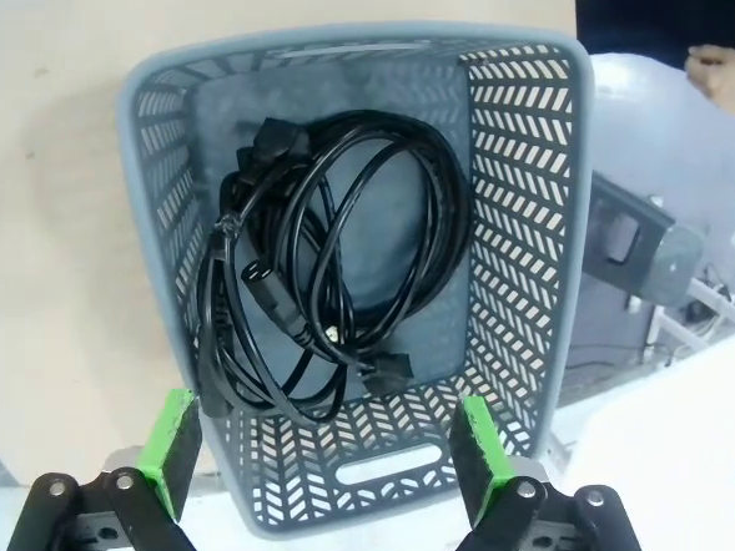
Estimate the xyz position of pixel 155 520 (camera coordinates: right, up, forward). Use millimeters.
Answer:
(-42, -49, 74)

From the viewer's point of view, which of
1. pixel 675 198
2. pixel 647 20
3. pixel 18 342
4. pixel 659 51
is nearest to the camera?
pixel 18 342

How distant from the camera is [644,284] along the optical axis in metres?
1.136

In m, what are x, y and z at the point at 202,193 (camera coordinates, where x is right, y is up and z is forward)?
(-0.111, 0.055, 0.289)

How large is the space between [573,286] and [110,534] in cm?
25.4

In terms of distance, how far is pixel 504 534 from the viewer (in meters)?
0.076

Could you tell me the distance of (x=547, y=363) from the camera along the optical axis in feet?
0.932

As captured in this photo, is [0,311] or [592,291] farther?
[592,291]

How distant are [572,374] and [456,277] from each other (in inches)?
66.93

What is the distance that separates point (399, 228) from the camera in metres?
0.340

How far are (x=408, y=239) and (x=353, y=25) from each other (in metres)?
0.200

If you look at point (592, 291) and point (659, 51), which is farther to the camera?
point (592, 291)

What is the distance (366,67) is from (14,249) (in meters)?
0.289

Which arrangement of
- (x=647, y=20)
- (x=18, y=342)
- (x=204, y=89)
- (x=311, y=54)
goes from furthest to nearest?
1. (x=647, y=20)
2. (x=18, y=342)
3. (x=204, y=89)
4. (x=311, y=54)

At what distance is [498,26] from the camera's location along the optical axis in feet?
0.586

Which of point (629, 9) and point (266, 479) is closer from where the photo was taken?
point (266, 479)

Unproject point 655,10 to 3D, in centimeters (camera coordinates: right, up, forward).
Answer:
(42.1, 38.8, 48.4)

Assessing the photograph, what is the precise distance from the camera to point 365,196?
12.69 inches

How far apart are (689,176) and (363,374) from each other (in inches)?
75.06

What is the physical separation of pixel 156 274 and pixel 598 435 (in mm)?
584

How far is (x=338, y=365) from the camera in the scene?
329 millimetres

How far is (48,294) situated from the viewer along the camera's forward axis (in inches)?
11.27

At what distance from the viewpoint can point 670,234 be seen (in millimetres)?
1091
